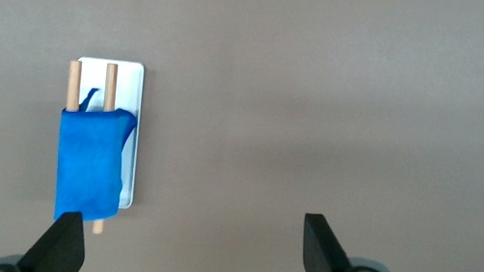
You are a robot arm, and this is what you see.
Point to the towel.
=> (90, 163)
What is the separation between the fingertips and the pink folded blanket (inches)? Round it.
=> No pink folded blanket visible.
